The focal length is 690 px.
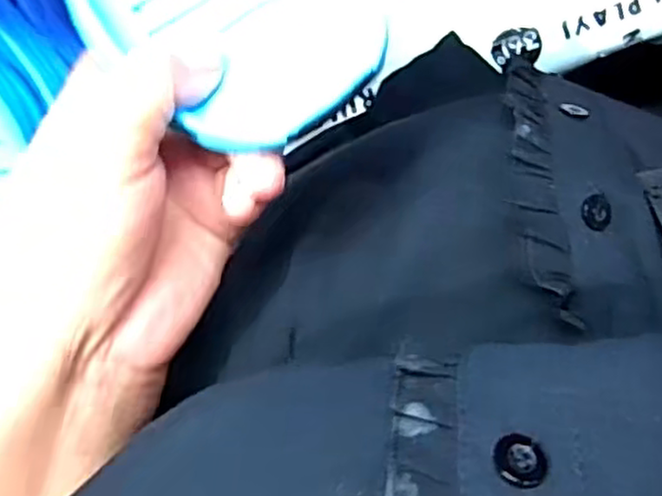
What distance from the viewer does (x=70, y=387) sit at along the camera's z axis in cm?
23.5

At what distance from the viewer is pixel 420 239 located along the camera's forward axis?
0.849 feet

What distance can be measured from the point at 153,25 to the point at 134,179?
0.064m

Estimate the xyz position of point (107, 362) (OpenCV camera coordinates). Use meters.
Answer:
(-0.066, 0.032, 0.239)

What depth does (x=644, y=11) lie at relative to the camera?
1.360 feet

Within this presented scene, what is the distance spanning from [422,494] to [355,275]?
0.119 m

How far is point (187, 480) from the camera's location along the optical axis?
0.183 metres

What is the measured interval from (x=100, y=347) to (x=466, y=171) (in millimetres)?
139

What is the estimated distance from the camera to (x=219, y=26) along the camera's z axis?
0.808 ft

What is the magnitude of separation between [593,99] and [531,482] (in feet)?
0.682

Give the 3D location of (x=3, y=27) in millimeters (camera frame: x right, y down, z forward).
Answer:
(-167, -118, 381)

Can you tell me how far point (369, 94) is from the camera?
0.432 m

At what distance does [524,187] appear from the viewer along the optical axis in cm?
24.6

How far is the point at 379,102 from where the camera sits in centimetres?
43.0

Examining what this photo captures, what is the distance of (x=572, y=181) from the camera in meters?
0.244

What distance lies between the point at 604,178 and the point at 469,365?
0.345ft

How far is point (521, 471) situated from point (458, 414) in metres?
0.019

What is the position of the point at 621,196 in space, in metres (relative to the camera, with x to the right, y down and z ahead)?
(0.106, -0.019, 0.239)
